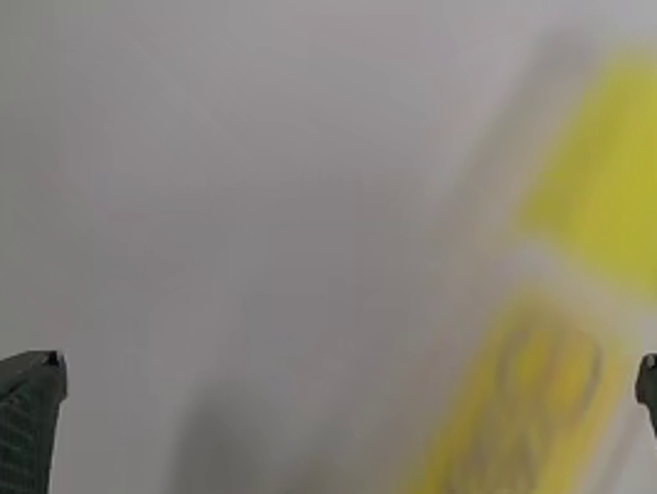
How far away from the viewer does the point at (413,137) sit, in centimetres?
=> 14.9 centimetres.
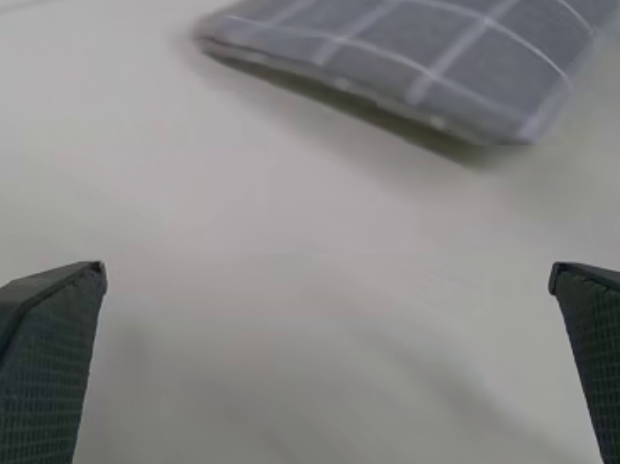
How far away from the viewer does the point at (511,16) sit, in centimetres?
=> 24.0 centimetres.
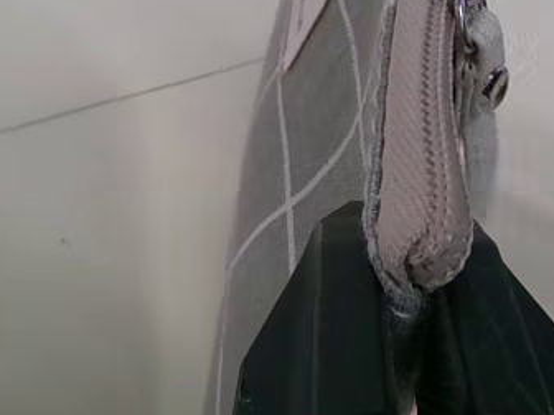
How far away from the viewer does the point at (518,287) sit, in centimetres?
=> 6.9 centimetres.
